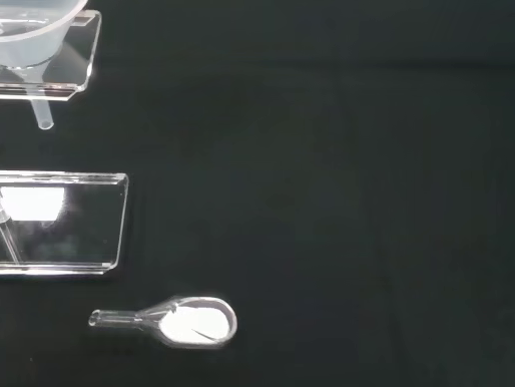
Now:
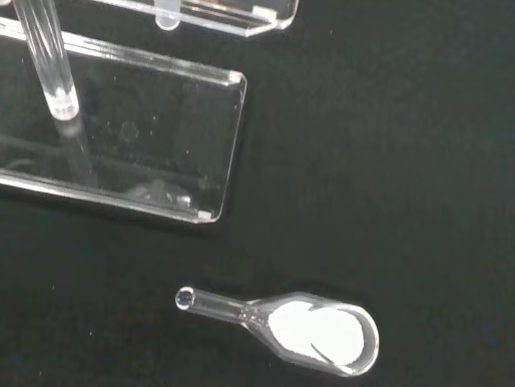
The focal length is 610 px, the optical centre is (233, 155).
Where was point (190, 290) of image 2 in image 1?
[98, 311]
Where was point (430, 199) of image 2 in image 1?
[266, 227]
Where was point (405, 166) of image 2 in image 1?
[246, 211]
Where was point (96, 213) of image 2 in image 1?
[27, 278]
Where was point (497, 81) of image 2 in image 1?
[302, 149]
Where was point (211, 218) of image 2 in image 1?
[111, 265]
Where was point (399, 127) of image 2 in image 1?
[238, 188]
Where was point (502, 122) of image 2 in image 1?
[309, 173]
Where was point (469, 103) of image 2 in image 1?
[285, 165]
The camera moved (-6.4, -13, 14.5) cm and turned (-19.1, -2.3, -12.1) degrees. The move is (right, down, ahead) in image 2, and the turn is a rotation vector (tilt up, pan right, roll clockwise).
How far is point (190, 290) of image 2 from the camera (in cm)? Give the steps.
In image 1: (98, 311)
Lens distortion: small
Corrected for the turn = (98, 311) rotated by (19.1, 2.3, 12.1) degrees = (118, 77)
Shift in y = 77 − 290 = -213 px
Pixels from centre = 77 − 155 = -78 px
Depth = (focal length × move down − pixels from centre × move ahead) ÷ shift = (610 × (-13) − (-78) × 14.5) ÷ (-213) = (-7930 − (-1131)) ÷ (-213) = -6799 ÷ (-213) = 31.9 cm
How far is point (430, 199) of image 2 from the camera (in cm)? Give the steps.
In image 1: (266, 227)
Lens distortion: small
Corrected for the turn = (266, 227) rotated by (19.1, 2.3, 12.1) degrees = (297, 31)
Shift in y = 31 − 199 = -168 px
Pixels from centre = 31 − 155 = -124 px
Depth = (focal length × move down − pixels from centre × move ahead) ÷ shift = (610 × (-13) − (-124) × 14.5) ÷ (-168) = (-7930 − (-1798)) ÷ (-168) = -6132 ÷ (-168) = 36.5 cm
